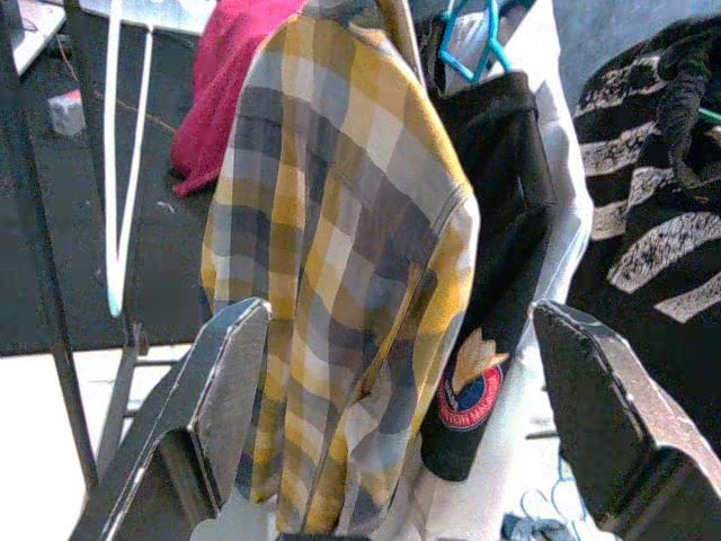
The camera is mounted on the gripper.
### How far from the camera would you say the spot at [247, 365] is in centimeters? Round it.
10 cm

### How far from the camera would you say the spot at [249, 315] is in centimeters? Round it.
10 cm

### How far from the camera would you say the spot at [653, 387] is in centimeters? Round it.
8 cm

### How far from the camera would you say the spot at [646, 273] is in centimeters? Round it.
57 cm

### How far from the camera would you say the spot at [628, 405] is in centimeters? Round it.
7 cm

